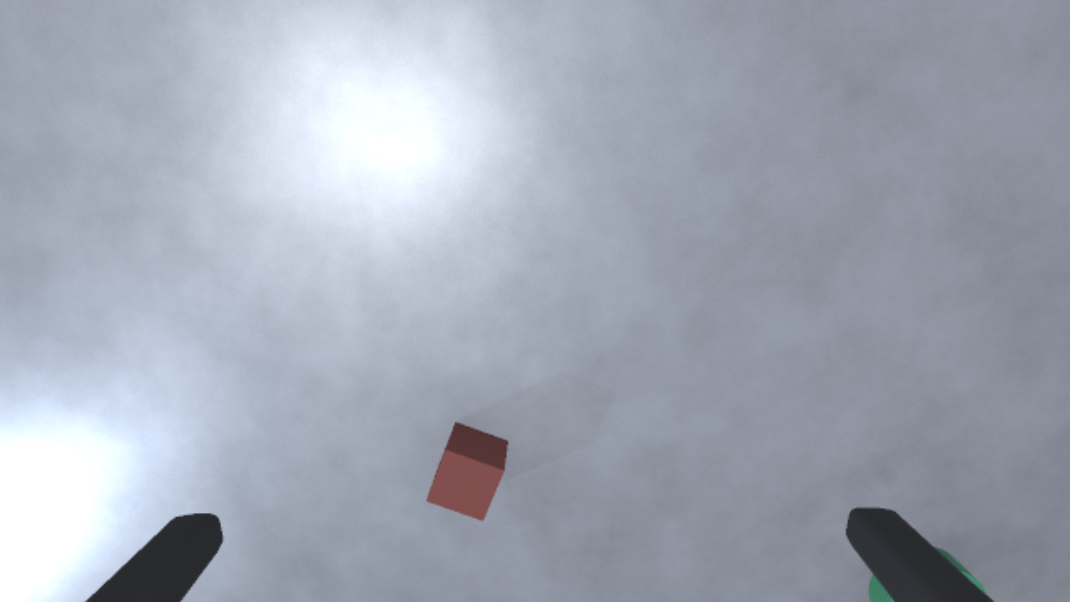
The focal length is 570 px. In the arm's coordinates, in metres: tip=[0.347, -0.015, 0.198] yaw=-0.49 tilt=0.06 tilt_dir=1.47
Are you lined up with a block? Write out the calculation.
Block: pixel (468, 472)
Spot straight below the gripper: (542, 264)
Error right in the image ~ -0.037 m
Error up in the image ~ -0.099 m
Image right, in the arm's axes = (cos(yaw), sin(yaw)) = (cos(-0.49), sin(-0.49)) = (0.882, -0.471)
Image up, in the arm's axes = (-sin(yaw), cos(yaw)) = (0.471, 0.882)
Move = error right * image right + error up * image up = -0.037 * (0.882, -0.471) + (-0.099) * (0.471, 0.882) = (-0.079, -0.070) m
Goal = tip + move = (0.347, -0.015) + (-0.079, -0.070) = (0.268, -0.085) m
Length of the move = sqrt((-0.079)**2 + (-0.070)**2) = 0.106 m
Lined up (within 0.02 m)? 0.106 >= 0.02, so no
